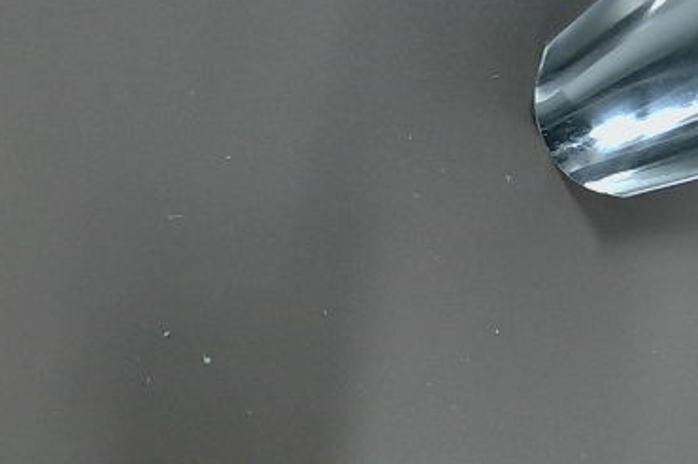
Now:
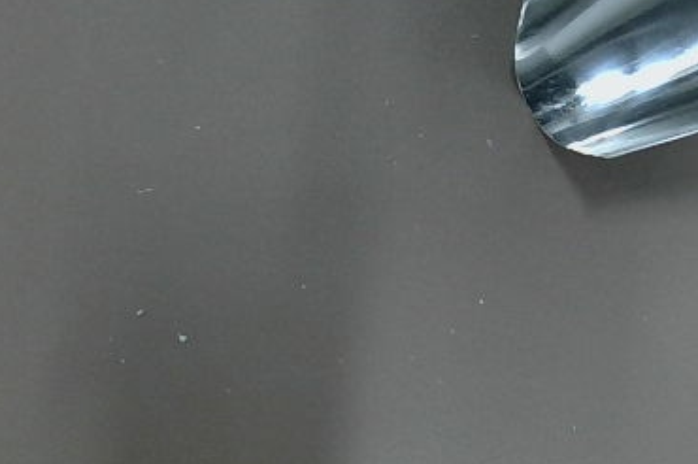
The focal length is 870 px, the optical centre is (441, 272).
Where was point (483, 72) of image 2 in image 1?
[504, 111]
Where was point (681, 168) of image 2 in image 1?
[692, 208]
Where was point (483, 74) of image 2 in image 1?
[504, 112]
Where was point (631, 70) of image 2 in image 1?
[643, 114]
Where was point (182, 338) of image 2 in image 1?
[206, 360]
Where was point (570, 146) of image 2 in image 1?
[585, 184]
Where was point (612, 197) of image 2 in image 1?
[624, 234]
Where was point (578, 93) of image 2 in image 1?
[593, 134]
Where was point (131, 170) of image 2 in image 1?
[161, 197]
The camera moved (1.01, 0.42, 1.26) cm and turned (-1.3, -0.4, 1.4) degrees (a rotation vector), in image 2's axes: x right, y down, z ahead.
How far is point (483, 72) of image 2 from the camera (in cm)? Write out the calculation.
In image 1: (504, 111)
Lens distortion: small
Corrected for the turn = (504, 111) rotated by (1.3, 0.4, -1.4) degrees = (506, 89)
Disparity in x = 506 - 483 = 23 px
Pixels from centre = 506 - 441 = 65 px
Depth = (focal length * move right - pixels from centre * move ahead) / disparity = (870 * 1.01 - 65 * 1.26) / 23 = (878.7 - 81.9) / 23 = 796.8 / 23 = 34.6 cm
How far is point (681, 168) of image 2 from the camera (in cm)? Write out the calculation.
In image 1: (692, 208)
Lens distortion: small
Corrected for the turn = (692, 208) rotated by (1.3, 0.4, -1.4) degrees = (697, 182)
Disparity in x = 697 - 681 = 16 px
Pixels from centre = 697 - 441 = 256 px
Depth = (focal length * move right - pixels from centre * move ahead) / disparity = (870 * 1.01 - 256 * 1.26) / 16 = (878.7 - 322.56) / 16 = 556.14 / 16 = 34.8 cm
